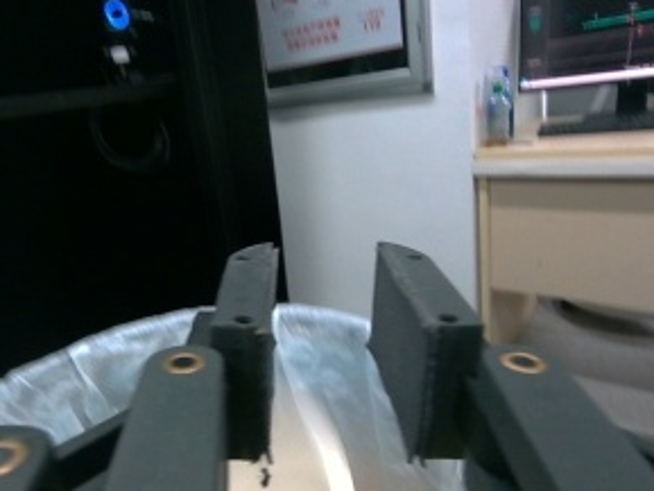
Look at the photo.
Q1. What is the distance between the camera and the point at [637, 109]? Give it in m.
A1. 1.572 m.

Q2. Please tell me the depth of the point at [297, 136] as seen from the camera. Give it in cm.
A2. 167.7 cm.

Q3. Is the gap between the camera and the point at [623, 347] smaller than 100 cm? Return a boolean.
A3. False

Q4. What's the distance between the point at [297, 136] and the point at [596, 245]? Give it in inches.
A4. 37.1 in.

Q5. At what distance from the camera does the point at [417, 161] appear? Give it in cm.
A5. 147.6 cm.

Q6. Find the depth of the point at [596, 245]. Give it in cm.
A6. 131.2 cm.

